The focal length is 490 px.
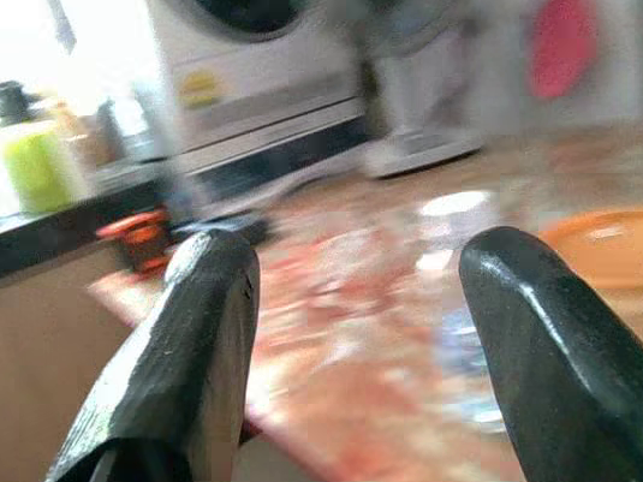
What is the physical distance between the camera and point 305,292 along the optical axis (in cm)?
54.2

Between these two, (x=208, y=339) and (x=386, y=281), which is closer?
(x=208, y=339)

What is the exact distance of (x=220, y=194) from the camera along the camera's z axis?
3.981ft

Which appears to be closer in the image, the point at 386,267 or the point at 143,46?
the point at 386,267

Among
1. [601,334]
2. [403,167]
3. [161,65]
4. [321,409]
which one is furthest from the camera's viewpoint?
[161,65]

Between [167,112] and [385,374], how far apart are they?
96.0 cm

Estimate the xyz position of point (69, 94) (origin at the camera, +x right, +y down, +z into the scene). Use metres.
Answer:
(-0.633, -0.369, 1.225)

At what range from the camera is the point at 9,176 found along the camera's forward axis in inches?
45.79

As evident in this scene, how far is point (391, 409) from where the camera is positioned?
1.067 feet

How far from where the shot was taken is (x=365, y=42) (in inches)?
39.26

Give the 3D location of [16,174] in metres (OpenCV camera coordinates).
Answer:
(-0.716, -0.156, 1.152)

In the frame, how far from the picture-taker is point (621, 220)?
1.191 feet

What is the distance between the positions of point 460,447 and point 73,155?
113.2cm

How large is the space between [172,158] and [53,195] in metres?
0.294

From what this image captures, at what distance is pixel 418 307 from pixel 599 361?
0.383m

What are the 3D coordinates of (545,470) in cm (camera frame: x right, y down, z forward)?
(3.4, 3.4, 7.3)

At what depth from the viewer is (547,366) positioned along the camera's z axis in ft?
0.229

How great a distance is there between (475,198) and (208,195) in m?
1.011

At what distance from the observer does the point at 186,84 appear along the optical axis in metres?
1.134

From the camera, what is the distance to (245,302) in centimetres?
9.0

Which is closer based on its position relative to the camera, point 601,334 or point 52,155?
point 601,334

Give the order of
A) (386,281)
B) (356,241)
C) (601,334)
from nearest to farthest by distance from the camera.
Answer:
(601,334)
(386,281)
(356,241)

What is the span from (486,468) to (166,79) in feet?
3.517
